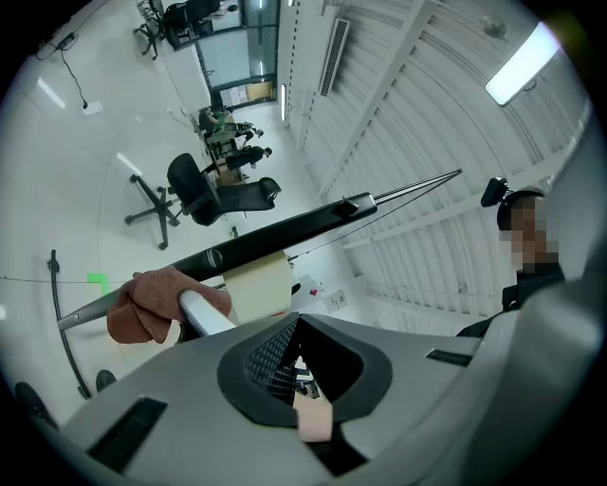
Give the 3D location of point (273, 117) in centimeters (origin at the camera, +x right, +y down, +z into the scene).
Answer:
(-93.1, -421.3, 407.0)

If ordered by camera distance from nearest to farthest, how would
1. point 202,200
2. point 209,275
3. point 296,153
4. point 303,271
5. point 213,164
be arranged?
point 209,275 → point 202,200 → point 213,164 → point 303,271 → point 296,153

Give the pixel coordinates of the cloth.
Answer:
(147, 304)

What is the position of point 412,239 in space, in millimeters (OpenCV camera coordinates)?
(1694, 23, 1856)

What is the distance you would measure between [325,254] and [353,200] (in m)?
3.602

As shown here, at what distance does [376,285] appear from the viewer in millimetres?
3232

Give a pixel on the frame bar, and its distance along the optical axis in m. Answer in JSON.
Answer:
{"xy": [275, 237], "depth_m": 0.188}

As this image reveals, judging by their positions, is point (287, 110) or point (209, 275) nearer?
point (209, 275)

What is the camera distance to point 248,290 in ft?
0.662

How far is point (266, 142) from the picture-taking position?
4157 mm

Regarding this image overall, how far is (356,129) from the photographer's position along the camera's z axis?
71.78 inches

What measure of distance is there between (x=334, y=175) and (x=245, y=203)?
8.535 feet

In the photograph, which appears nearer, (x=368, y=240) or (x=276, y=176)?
(x=368, y=240)

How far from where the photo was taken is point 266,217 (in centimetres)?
368.8

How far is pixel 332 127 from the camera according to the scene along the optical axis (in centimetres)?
253.1

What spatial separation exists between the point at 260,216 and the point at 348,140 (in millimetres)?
2681

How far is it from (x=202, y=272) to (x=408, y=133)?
7.330 feet

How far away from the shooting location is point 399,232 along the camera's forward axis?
75.50 inches

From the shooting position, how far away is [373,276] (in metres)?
3.240
